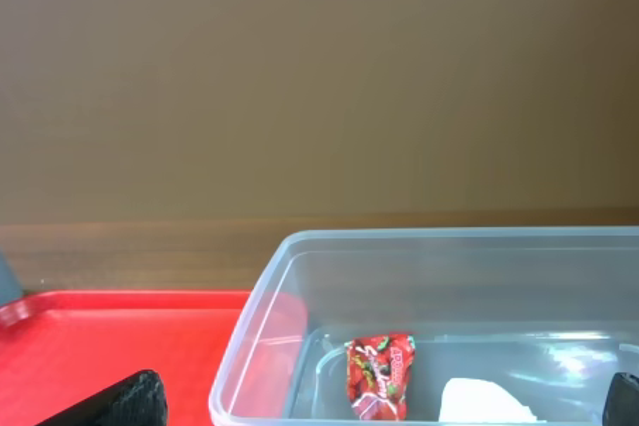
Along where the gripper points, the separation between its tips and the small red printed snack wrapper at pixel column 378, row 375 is 7.4 in.
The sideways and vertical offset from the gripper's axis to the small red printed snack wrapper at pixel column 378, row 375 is 0.2 in to the left and 6.6 in down.
